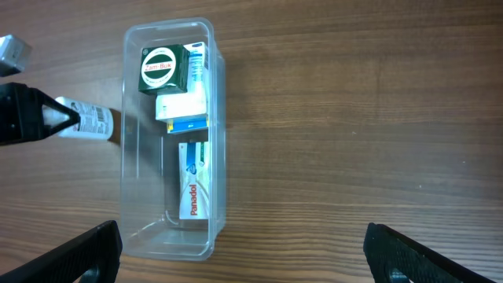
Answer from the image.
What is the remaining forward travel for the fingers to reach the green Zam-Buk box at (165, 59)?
28.6 cm
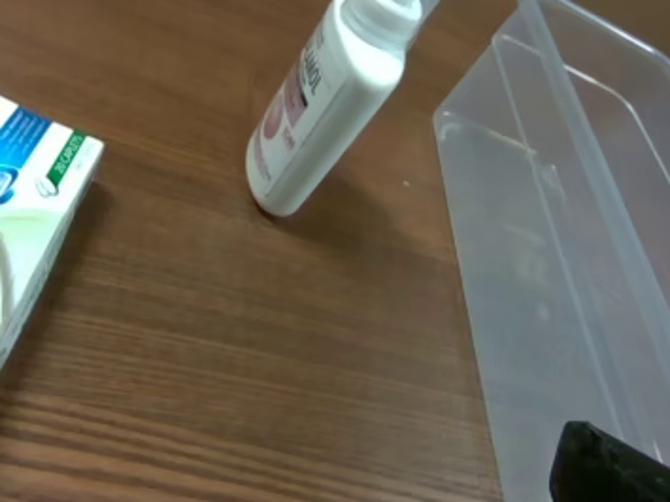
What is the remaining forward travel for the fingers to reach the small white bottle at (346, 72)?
16.6 cm
